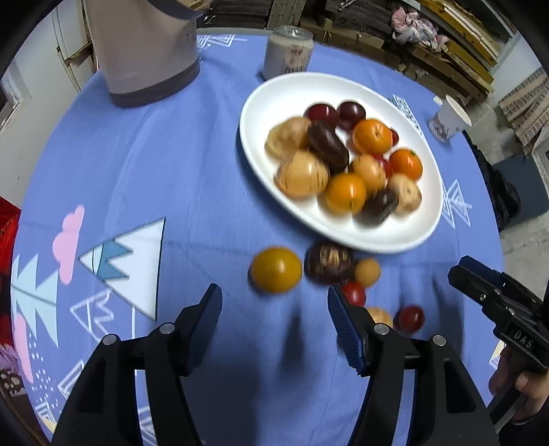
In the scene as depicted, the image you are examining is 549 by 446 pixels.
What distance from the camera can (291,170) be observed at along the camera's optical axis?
157 mm

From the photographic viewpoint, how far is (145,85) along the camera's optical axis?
190 mm

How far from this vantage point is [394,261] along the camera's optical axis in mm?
197

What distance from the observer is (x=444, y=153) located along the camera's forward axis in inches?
11.30

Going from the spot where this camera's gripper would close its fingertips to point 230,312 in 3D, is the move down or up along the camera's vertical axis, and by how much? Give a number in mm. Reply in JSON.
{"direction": "down", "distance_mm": 29}

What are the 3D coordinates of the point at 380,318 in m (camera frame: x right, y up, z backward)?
(0.086, -0.069, -0.148)

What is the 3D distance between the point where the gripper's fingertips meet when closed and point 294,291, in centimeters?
4.8

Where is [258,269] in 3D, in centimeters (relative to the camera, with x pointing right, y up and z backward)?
(-1.2, -2.5, -14.8)

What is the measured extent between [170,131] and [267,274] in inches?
7.85

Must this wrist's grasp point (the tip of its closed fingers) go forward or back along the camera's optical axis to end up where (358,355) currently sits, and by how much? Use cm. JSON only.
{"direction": "back", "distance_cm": 6.4}

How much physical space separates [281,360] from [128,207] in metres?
0.201

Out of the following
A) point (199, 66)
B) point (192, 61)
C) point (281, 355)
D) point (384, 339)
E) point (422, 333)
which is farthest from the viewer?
point (199, 66)

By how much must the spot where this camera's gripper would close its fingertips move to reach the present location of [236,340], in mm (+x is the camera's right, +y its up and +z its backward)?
(-32, -52, -24)

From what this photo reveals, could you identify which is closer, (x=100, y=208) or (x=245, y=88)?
(x=100, y=208)

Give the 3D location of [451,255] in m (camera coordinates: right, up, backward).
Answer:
(0.242, -0.030, -0.217)

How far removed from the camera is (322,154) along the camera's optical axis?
15.3cm

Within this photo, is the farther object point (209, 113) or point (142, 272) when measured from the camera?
point (209, 113)

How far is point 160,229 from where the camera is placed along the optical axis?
0.171 m

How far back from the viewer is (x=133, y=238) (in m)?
0.164

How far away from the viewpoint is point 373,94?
240 mm

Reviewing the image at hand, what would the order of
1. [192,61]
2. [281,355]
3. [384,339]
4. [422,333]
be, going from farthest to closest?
[192,61] → [422,333] → [281,355] → [384,339]

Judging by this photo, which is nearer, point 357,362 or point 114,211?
point 357,362

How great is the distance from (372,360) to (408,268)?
177 millimetres

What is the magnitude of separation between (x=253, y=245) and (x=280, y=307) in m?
0.058

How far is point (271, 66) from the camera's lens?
22.5cm

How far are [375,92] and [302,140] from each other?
281mm

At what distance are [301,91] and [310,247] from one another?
0.677 feet
